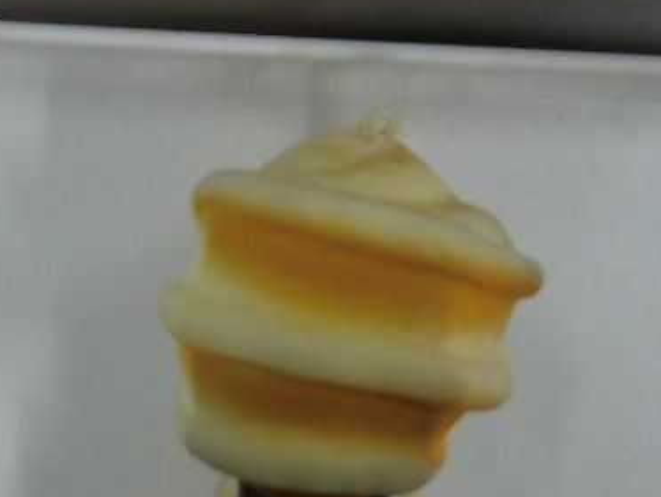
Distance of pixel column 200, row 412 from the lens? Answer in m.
0.123 m or so.

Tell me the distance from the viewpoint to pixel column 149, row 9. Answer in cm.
15.2 cm, roughly.

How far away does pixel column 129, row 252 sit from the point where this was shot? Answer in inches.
The camera is 6.5 in from pixel column 129, row 252.

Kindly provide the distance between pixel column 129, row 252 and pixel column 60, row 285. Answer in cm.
Straight line: 1.6 cm.

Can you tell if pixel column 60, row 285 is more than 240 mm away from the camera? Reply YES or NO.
NO

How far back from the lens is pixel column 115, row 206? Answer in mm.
Close to 162 mm.

